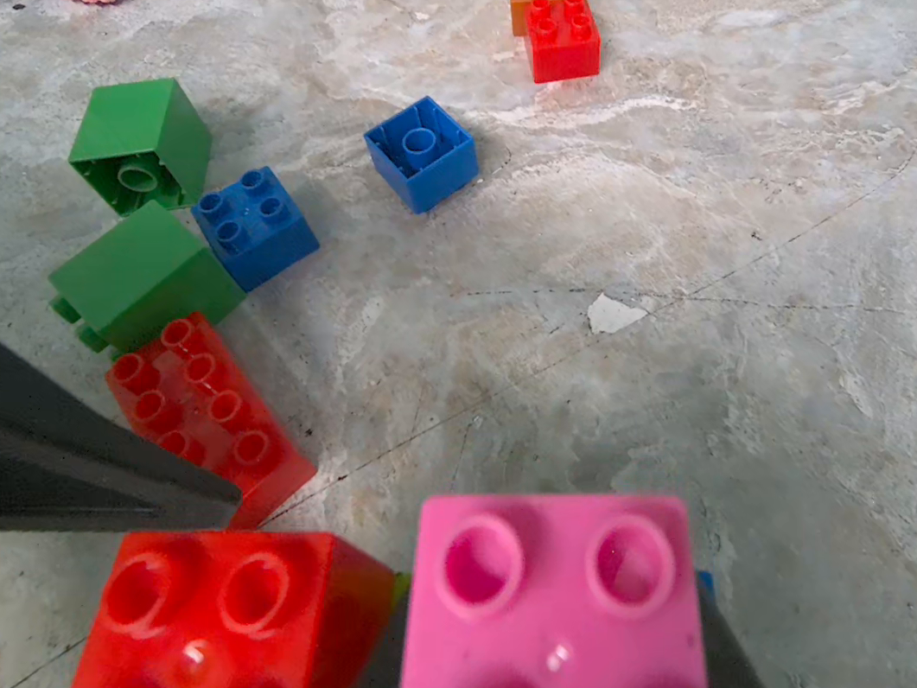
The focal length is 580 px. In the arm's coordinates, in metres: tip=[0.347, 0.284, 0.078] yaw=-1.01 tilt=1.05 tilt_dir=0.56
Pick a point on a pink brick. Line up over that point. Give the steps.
Pink brick: at (549, 597)
Going straight down, the gripper lands at: (545, 590)
Error right in the picture ≈ 0.000 m
Error up in the picture ≈ -0.004 m
Picture right, in the arm's axes = (cos(yaw), sin(yaw)) = (cos(-1.01), sin(-1.01)) = (0.532, -0.847)
Picture up, in the arm's axes = (-sin(yaw), cos(yaw)) = (0.847, 0.532)
Move = error right * picture right + error up * picture up = 0.000 * (0.532, -0.847) + (-0.004) * (0.847, 0.532) = (-0.003, -0.002) m
Target = tip + move = (0.347, 0.284) + (-0.003, -0.002) = (0.344, 0.282) m
Distance to move = sqrt((-0.003)^2 + (-0.002)^2) = 0.004 m
Already lined up (within 0.02 m)? 0.004 < 0.02, so yes
